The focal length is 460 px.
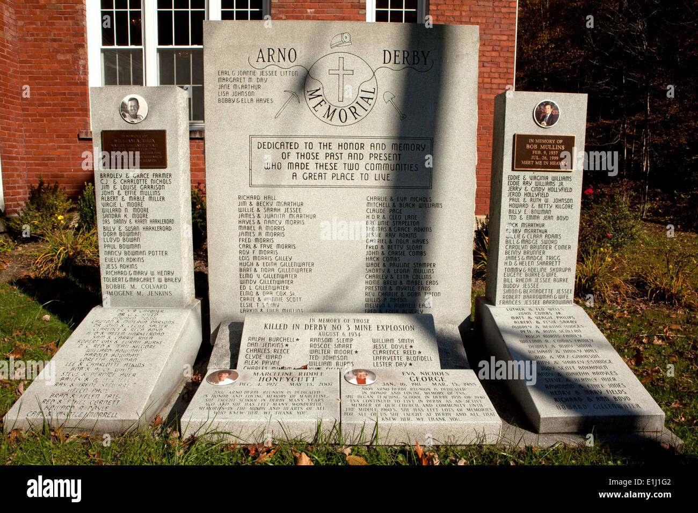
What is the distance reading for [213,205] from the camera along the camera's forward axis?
161 inches

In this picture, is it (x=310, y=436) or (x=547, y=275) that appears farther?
(x=547, y=275)

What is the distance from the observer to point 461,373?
3.55 m

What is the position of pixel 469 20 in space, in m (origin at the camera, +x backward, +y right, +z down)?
(-8.27, 2.14, -4.21)

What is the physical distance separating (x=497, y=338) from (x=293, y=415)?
73.3 inches

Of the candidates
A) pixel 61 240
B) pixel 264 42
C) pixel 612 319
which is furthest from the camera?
pixel 61 240

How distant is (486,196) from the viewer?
8.70 meters

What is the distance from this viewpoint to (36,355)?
4.18 meters

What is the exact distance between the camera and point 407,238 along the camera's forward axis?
420 centimetres

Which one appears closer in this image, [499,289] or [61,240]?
[499,289]

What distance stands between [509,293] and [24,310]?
5.11 metres

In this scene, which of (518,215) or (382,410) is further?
(518,215)

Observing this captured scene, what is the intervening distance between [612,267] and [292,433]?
531cm

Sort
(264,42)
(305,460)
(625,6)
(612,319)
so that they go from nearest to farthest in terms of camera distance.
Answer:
(305,460)
(264,42)
(612,319)
(625,6)

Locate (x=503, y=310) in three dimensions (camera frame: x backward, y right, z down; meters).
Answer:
(-4.07, 1.35, 0.47)

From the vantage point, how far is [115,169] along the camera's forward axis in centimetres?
396

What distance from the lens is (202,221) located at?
291 inches

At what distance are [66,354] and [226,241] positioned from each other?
151 cm

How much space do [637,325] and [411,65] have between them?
373cm

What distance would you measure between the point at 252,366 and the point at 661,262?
21.7 ft

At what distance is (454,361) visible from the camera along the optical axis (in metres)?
3.89

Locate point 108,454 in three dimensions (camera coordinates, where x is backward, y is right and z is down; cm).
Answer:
(-280, -145, 119)

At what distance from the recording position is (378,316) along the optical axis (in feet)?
13.1
